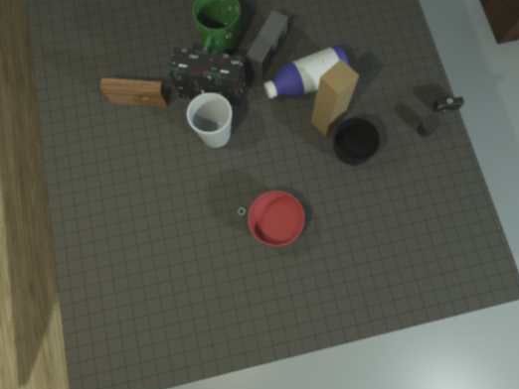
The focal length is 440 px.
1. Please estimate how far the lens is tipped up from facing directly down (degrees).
15°.
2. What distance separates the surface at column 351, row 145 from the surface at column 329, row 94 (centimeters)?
15.6 centimetres.
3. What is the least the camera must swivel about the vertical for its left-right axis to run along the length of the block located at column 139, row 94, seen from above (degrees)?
4°.
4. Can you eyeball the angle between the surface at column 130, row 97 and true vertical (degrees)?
0°.
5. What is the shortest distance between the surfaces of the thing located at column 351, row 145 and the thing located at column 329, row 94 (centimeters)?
1.4 centimetres.
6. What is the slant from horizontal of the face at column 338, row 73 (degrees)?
0°.
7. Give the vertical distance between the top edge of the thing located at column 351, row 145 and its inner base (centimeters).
5.7 centimetres.
